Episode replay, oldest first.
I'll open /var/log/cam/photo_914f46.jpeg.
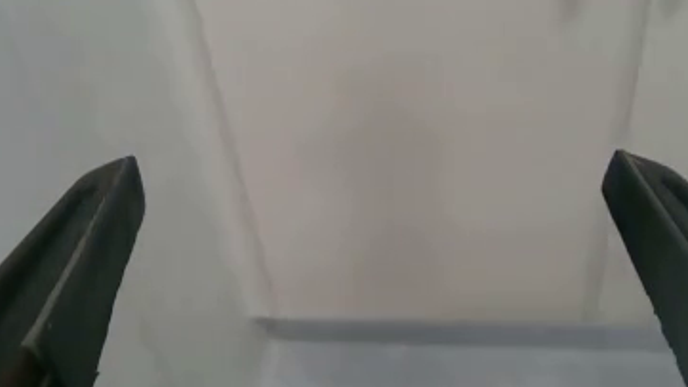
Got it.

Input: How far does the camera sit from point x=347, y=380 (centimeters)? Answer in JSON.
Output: {"result_cm": 84.4}
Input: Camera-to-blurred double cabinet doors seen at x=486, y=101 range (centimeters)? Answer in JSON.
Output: {"result_cm": 60.1}
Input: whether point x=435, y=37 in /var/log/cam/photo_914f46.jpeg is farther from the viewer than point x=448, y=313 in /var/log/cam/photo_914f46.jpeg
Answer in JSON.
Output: {"result": false}
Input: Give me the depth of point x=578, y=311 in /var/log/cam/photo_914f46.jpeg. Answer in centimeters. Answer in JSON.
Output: {"result_cm": 76.2}
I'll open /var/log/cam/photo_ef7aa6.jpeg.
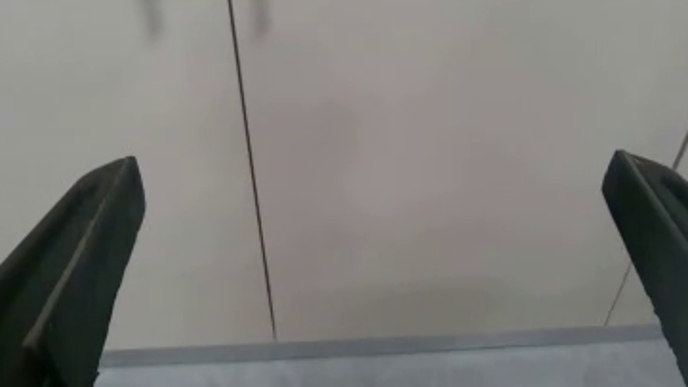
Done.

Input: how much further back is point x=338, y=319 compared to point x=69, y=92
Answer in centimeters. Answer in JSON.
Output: {"result_cm": 21.7}
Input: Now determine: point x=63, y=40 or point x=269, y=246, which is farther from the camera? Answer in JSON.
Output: {"result": "point x=269, y=246"}
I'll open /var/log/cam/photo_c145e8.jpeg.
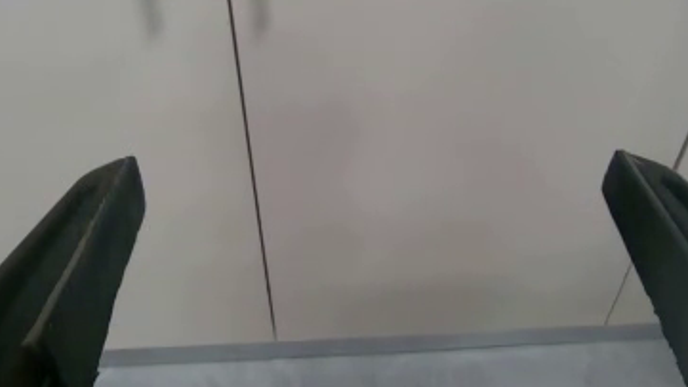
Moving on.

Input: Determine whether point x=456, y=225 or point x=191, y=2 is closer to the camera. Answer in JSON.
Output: {"result": "point x=191, y=2"}
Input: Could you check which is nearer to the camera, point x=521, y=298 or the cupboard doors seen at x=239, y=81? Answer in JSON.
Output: {"result": "cupboard doors seen at x=239, y=81"}
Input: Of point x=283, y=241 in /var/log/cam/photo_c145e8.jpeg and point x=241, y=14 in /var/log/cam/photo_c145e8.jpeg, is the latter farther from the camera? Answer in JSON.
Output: {"result": false}
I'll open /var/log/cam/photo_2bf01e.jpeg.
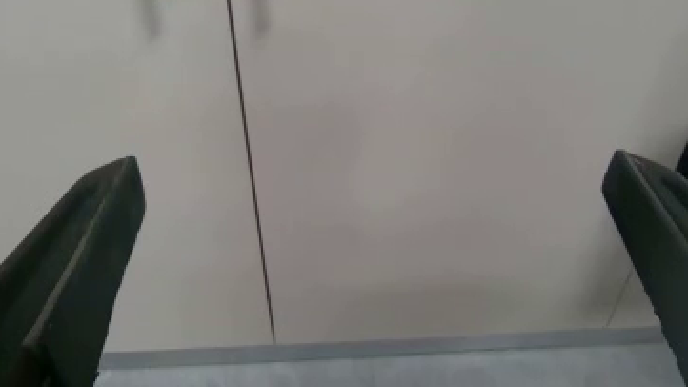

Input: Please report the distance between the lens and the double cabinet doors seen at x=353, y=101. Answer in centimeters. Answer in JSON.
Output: {"result_cm": 51.5}
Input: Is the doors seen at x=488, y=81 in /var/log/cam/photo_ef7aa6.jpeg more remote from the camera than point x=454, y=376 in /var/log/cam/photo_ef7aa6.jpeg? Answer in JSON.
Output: {"result": false}
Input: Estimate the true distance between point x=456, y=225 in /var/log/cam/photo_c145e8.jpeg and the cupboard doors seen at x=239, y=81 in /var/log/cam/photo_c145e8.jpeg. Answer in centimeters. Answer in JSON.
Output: {"result_cm": 26.5}
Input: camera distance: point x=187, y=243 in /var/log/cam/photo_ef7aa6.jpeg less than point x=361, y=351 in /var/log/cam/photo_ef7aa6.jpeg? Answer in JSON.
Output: {"result": true}
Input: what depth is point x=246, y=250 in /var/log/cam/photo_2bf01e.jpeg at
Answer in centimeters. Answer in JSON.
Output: {"result_cm": 61.9}
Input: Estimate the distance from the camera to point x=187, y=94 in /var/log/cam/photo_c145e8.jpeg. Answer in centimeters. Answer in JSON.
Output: {"result_cm": 50.3}
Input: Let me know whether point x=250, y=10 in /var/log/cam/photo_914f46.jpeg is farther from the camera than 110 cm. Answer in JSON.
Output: {"result": false}
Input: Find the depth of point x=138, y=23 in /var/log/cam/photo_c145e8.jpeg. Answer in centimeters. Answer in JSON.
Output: {"result_cm": 46.1}
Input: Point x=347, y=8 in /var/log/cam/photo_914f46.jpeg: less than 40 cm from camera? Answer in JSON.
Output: {"result": false}
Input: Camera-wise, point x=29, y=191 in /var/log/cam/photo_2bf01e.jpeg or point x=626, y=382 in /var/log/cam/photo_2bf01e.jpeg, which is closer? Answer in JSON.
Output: {"result": "point x=29, y=191 in /var/log/cam/photo_2bf01e.jpeg"}
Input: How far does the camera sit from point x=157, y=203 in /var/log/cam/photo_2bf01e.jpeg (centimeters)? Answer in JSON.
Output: {"result_cm": 57.0}
